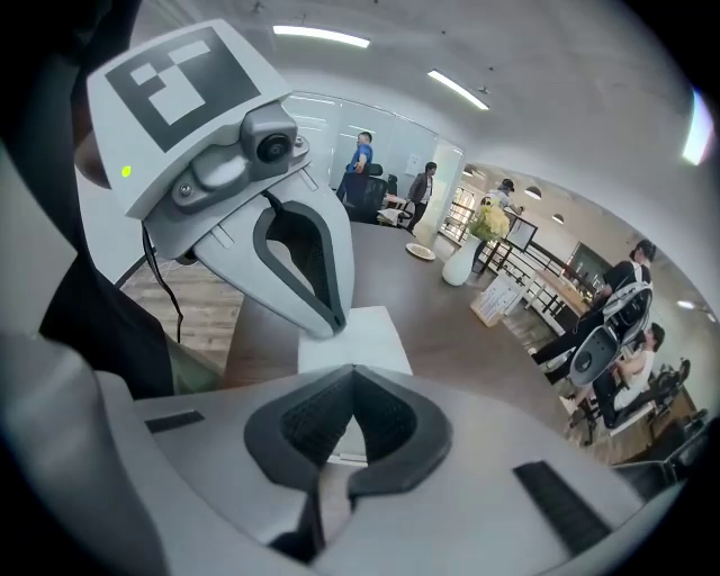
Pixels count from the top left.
Relative to the camera, pixel (226,343) sits at a depth of 3 feet.
In this image, the depth of pixel (487,282) is roughly 8 feet.
Looking at pixel (423,135) and pixel (497,284), the camera sits closer to pixel (497,284).
